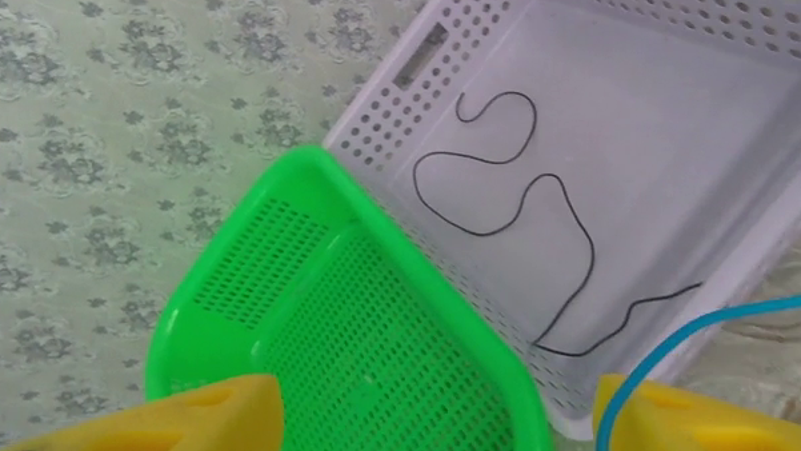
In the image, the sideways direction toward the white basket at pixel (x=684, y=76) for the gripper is right.
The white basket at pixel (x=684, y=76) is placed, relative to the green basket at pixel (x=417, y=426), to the right in this shot.
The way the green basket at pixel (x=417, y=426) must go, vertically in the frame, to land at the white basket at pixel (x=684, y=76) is up.
